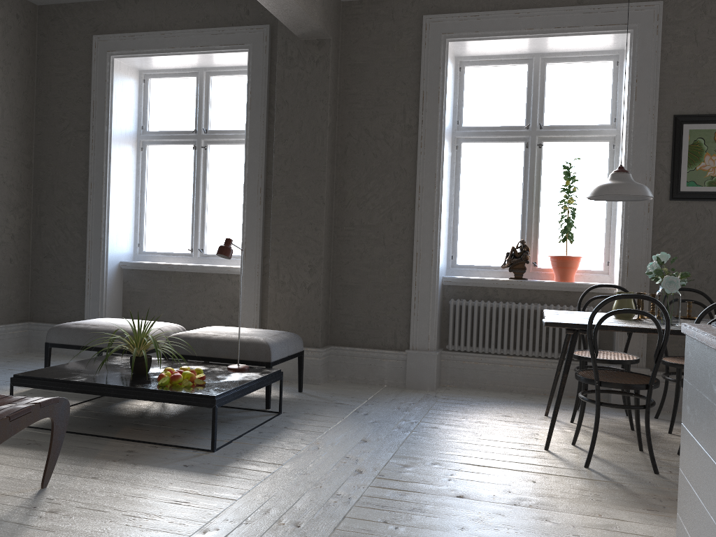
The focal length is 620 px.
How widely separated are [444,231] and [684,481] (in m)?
3.16

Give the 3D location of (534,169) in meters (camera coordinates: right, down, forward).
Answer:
(1.23, -0.81, 5.10)

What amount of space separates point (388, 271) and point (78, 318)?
3.03 meters

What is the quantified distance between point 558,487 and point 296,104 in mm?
3509

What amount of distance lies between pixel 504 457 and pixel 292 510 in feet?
4.22

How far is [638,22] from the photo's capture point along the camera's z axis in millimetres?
4512

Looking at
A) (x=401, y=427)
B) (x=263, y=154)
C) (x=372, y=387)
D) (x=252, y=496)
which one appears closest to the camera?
(x=252, y=496)

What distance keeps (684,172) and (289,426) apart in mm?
3277

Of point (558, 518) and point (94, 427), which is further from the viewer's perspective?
point (94, 427)

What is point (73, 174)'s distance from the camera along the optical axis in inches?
228

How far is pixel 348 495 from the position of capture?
2705 mm

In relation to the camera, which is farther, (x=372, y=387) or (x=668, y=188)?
(x=372, y=387)

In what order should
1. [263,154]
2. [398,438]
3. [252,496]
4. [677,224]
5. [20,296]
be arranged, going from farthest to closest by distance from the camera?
[20,296] > [263,154] > [677,224] > [398,438] > [252,496]

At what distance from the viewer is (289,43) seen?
16.5 ft

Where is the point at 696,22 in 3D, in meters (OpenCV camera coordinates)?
(2.24, -1.77, 4.44)

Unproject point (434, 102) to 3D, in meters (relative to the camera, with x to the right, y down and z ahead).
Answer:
(0.39, -1.31, 4.90)

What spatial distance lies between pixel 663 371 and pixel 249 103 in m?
3.94

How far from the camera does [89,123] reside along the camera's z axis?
5745 millimetres

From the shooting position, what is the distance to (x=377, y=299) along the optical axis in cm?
507

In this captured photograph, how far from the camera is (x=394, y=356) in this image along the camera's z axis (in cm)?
499

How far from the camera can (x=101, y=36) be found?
223 inches

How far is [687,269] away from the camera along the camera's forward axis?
4477 millimetres

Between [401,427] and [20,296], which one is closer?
[401,427]
